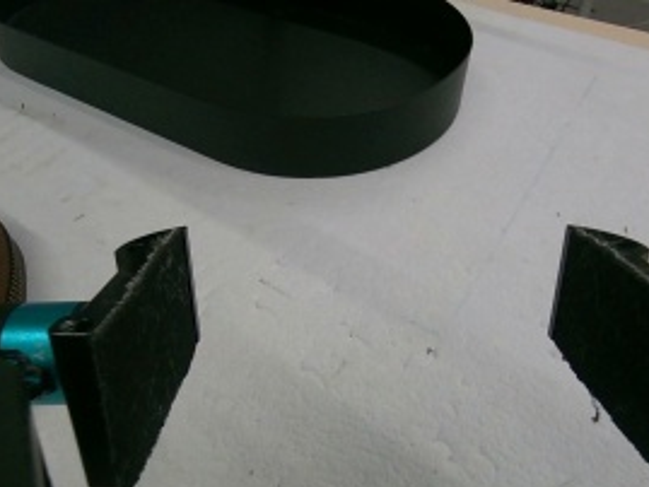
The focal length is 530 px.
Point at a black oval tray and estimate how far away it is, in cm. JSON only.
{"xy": [302, 90], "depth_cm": 27.0}
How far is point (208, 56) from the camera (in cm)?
29.6
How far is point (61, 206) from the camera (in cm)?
21.4
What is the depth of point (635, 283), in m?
0.09
